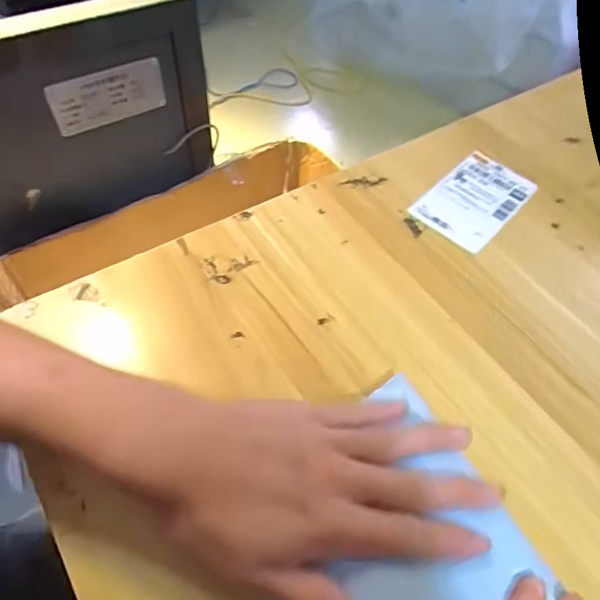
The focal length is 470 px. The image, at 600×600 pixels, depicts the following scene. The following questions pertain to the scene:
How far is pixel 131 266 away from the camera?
0.396 meters

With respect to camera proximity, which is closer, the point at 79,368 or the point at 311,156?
the point at 79,368

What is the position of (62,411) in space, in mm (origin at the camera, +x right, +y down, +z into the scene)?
(-117, 55, 233)

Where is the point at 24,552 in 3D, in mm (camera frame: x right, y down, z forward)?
(-227, 208, 389)

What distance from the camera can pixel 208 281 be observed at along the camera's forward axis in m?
0.388

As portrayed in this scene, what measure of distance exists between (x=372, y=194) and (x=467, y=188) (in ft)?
0.327

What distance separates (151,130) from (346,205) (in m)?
0.412

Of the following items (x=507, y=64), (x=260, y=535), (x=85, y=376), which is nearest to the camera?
(x=260, y=535)

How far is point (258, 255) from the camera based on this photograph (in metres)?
0.406

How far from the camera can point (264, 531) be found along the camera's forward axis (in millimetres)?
221

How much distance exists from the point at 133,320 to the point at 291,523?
8.23 inches

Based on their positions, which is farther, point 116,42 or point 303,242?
point 116,42

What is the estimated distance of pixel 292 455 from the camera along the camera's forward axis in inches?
9.57

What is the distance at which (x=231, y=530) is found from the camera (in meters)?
0.220

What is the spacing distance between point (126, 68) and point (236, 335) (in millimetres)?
457

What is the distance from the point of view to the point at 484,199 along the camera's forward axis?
1.544 ft

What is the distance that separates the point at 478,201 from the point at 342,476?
1.087 ft

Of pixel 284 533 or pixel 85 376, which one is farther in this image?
pixel 85 376

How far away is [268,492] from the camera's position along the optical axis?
227mm

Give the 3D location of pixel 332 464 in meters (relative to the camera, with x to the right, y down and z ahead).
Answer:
(0.017, 0.087, 0.251)

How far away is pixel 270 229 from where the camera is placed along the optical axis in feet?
1.397

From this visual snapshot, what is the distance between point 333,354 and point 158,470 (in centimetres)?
17.2

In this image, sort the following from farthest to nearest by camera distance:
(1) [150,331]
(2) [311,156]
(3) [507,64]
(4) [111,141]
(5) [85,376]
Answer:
(3) [507,64] → (2) [311,156] → (4) [111,141] → (1) [150,331] → (5) [85,376]
